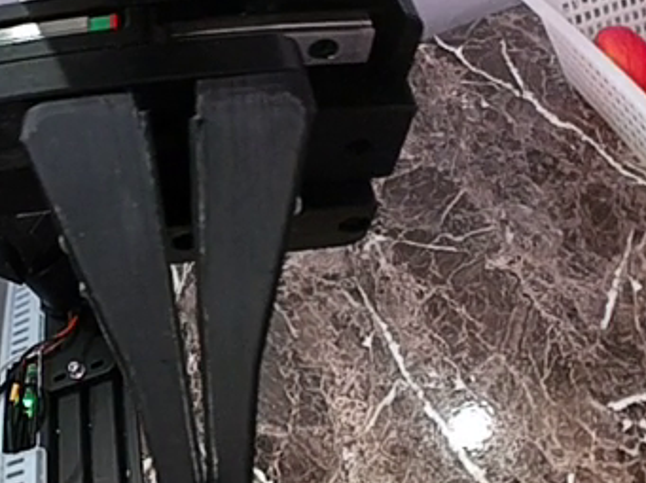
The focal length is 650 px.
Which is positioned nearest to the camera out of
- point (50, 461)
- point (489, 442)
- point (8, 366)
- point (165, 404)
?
point (165, 404)

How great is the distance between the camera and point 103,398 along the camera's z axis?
0.456 m

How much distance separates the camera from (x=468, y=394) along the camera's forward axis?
39.2 cm

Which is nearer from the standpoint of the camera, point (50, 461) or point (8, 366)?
point (50, 461)

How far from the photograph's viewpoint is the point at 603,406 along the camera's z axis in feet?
1.187

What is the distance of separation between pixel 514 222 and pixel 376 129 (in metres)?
0.355

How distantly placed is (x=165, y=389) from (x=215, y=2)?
0.069m

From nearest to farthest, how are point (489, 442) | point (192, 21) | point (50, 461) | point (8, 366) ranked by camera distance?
point (192, 21), point (489, 442), point (50, 461), point (8, 366)

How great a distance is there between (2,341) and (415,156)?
39.6 cm

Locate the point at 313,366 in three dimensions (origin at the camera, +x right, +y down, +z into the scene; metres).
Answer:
(-0.006, 0.084, 0.434)

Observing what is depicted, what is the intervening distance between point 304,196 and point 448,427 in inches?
10.84

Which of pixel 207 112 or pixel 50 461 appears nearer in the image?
pixel 207 112

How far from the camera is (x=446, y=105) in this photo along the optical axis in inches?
22.45

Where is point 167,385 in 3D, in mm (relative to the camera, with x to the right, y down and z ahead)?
(-23, 21, 92)

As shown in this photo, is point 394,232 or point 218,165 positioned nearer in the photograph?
point 218,165

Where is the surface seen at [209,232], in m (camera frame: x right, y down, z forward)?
(-0.017, -0.001, 0.096)

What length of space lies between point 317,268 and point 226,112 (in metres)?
0.391

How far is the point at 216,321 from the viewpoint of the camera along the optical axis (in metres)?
0.095

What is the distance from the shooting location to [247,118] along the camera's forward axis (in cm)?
10.0

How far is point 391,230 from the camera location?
493 millimetres

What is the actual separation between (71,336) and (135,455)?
0.129 metres

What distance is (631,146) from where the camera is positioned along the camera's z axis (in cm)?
46.2

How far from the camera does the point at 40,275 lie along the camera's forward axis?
18.70 inches
